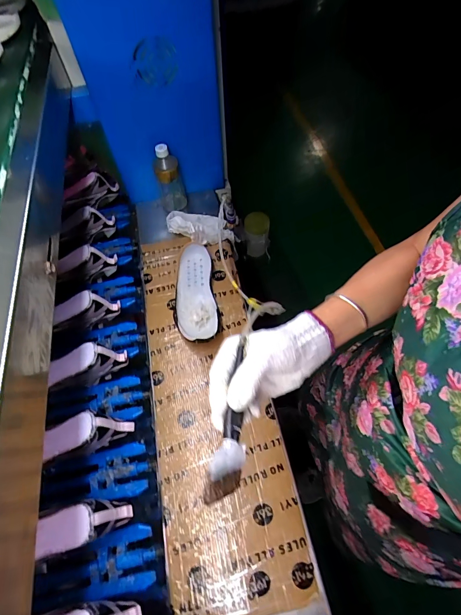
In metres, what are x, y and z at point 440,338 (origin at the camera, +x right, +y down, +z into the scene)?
(0.162, 0.024, 0.255)

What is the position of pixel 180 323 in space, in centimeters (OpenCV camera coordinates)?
(-10.8, 3.4, 71.7)

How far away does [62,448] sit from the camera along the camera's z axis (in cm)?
58.7

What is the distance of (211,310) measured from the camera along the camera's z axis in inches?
28.43

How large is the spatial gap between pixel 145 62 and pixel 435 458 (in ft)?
2.477

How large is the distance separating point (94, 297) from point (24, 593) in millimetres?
508

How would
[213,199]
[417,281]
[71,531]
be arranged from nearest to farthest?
[417,281], [71,531], [213,199]

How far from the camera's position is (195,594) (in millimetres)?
501

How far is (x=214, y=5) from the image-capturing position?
618mm

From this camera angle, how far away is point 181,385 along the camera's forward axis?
67.4 cm

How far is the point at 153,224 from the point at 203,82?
37.2cm

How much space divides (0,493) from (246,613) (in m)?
0.448

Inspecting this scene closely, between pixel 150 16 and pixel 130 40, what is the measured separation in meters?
0.061

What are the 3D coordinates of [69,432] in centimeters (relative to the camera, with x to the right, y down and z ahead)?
(-28.9, 22.4, 59.4)

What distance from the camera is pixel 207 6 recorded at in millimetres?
618

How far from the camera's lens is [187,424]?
2.071ft

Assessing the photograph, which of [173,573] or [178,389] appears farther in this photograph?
[178,389]

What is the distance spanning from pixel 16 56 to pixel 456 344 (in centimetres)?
80.2

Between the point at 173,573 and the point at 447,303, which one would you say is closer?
the point at 447,303

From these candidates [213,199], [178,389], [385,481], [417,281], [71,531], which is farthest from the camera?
[213,199]

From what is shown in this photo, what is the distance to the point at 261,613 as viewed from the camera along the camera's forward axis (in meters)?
0.486

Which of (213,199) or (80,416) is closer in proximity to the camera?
(80,416)

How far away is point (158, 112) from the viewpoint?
77.7 centimetres
